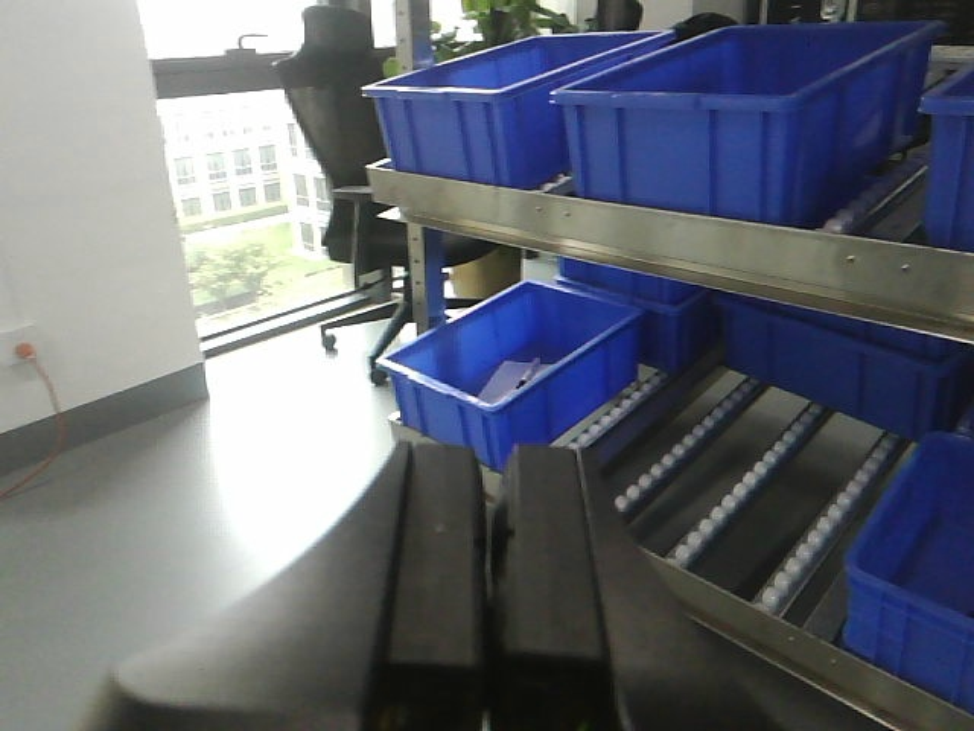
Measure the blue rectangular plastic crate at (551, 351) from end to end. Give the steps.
Real size: about 53.0 cm
Endpoints: (414, 427), (633, 307)
Size in pixels = sqrt((633 - 414)^2 + (427 - 307)^2) = 250 px
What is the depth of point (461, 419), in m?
1.50
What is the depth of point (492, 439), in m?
1.41
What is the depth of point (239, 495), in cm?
170.7
